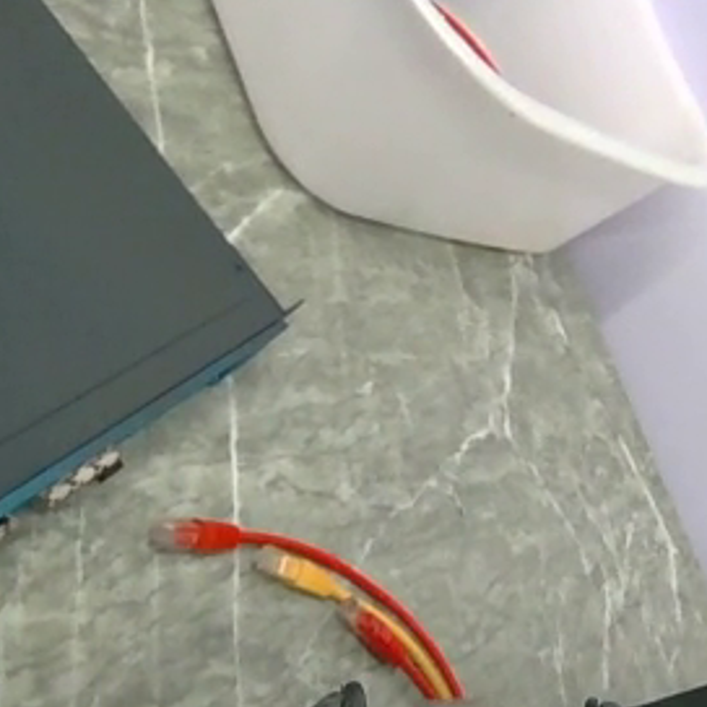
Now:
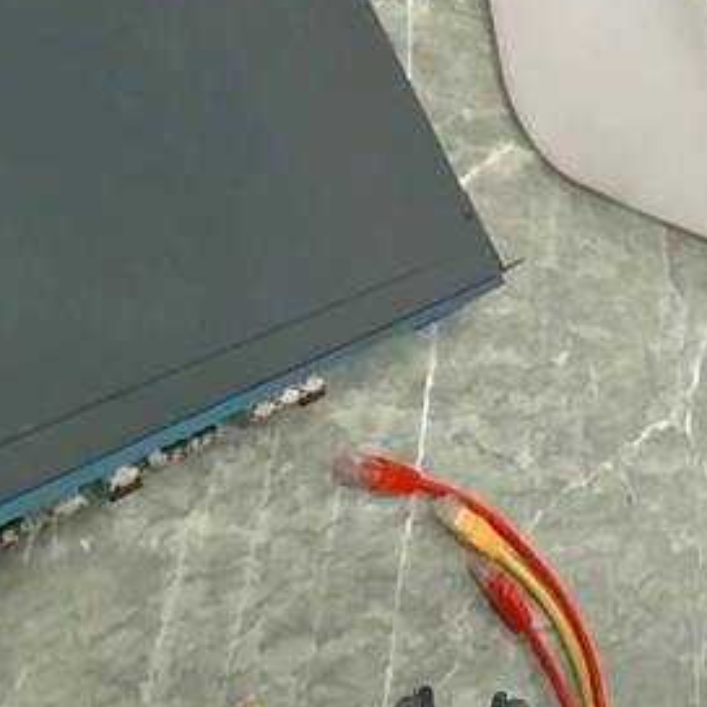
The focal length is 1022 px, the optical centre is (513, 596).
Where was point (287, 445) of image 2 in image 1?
[94, 522]
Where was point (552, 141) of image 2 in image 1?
[320, 180]
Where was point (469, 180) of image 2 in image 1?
[240, 231]
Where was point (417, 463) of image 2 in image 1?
[233, 517]
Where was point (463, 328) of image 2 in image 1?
[261, 375]
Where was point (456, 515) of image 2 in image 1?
[279, 563]
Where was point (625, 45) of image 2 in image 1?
[366, 79]
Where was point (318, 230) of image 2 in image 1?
[82, 307]
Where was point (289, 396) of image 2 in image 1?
[85, 474]
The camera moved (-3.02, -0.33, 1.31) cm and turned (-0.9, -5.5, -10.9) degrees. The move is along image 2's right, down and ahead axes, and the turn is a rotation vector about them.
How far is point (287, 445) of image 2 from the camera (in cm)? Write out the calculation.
Match in image 1: (94, 522)
Lens distortion: small
Without the rotation = (94, 522) rotated by (0.9, 5.5, 10.9) degrees = (225, 442)
Disparity in x = 225 - 287 = -62 px
Pixels from centre = 225 - 513 = -288 px
Depth = (focal length × move right - pixels from centre × move ahead) / disparity = (1022 × (-3.02) - (-288) × 1.31) / (-62) = (-3086.44 - (-377.28)) / (-62) = -2709.16 / (-62) = 43.7 cm
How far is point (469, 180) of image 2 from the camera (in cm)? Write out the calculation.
Match in image 1: (240, 231)
Lens distortion: small
Without the rotation = (240, 231) rotated by (0.9, 5.5, 10.9) degrees = (415, 184)
Disparity in x = 415 - 469 = -54 px
Pixels from centre = 415 - 513 = -98 px
Depth = (focal length × move right - pixels from centre × move ahead) / disparity = (1022 × (-3.02) - (-98) × 1.31) / (-54) = (-3086.44 - (-128.38)) / (-54) = -2958.06 / (-54) = 54.8 cm
